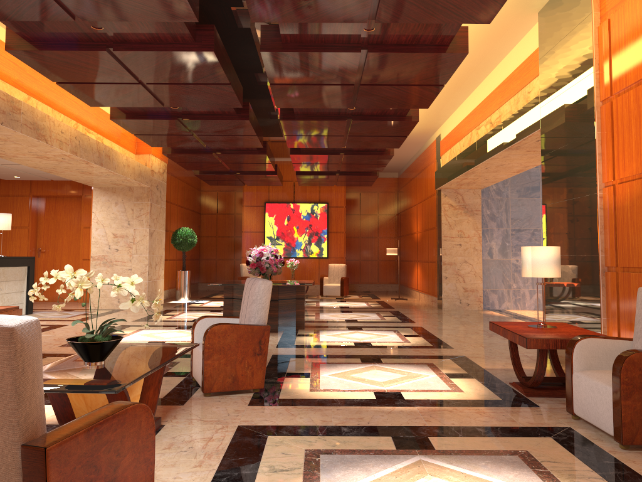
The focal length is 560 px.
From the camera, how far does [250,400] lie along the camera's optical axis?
4.52 meters

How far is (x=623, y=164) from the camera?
16.4 feet

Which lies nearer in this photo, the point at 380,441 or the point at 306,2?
the point at 380,441

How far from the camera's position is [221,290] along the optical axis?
63.6ft

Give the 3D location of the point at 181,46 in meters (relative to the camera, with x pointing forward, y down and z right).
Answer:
(5.76, -1.78, -1.45)

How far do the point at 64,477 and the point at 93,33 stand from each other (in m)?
4.85

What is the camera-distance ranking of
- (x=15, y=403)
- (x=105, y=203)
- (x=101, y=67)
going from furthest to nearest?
1. (x=105, y=203)
2. (x=101, y=67)
3. (x=15, y=403)

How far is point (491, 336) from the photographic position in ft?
27.3

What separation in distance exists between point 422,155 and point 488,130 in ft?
19.1

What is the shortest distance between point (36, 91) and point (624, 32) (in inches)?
301

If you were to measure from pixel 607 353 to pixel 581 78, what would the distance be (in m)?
3.01

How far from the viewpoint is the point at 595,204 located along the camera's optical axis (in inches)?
212

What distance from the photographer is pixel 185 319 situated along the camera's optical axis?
10.3 meters

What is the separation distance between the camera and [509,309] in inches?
497

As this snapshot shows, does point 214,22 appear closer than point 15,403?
No

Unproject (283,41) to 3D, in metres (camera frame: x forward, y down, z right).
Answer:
(5.73, -1.83, -0.39)

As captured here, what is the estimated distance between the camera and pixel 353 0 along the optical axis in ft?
15.1

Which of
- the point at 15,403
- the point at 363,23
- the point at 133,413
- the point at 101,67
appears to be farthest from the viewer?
the point at 101,67

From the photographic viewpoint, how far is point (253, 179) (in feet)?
49.7

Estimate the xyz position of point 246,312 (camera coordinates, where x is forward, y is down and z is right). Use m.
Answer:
(5.02, 0.85, -0.68)

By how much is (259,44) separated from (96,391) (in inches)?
240

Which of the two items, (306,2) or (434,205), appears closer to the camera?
(306,2)

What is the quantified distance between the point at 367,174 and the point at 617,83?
9.42 m
